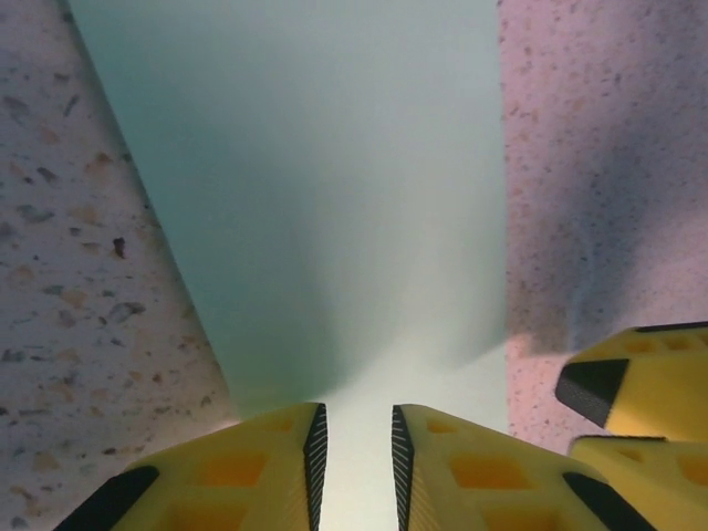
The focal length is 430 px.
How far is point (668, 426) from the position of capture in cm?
14.5

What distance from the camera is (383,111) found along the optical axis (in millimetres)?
100

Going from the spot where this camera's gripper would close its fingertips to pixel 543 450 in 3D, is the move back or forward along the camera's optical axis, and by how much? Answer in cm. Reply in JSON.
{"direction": "back", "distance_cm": 2.5}

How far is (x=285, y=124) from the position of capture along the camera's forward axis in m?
0.087

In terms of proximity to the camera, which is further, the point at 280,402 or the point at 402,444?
the point at 280,402

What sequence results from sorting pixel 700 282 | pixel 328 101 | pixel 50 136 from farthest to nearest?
pixel 700 282
pixel 328 101
pixel 50 136

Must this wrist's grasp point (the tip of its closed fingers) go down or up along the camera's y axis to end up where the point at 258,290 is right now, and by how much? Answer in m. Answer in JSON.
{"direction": "up", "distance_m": 0.029}

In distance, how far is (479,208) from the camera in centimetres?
12.9

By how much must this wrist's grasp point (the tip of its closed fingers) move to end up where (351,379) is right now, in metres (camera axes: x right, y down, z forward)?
(-0.002, -0.003, 0.023)

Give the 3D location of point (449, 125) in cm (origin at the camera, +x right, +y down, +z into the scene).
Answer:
(2.5, -3.7, 11.4)

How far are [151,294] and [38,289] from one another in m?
0.017

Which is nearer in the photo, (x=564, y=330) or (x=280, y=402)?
(x=280, y=402)

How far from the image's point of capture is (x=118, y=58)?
68 millimetres

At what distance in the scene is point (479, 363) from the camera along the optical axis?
150mm

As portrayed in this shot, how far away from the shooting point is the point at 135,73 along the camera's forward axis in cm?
7.0

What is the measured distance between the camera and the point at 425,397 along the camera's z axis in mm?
137

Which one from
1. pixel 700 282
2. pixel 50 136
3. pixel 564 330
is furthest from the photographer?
pixel 700 282

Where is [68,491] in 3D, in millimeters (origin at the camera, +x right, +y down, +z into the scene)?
(-54, 43, 80)

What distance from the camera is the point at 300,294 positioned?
0.100 meters

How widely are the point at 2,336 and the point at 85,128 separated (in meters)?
0.036

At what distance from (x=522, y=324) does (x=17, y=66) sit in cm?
15.7

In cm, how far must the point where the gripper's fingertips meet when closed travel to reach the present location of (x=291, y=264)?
3.8

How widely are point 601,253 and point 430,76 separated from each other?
0.410ft

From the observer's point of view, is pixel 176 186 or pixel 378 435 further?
pixel 378 435

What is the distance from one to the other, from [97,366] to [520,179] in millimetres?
125

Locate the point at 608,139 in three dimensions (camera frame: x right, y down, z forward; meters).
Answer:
(0.098, -0.048, 0.164)

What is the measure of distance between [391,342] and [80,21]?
0.317 feet
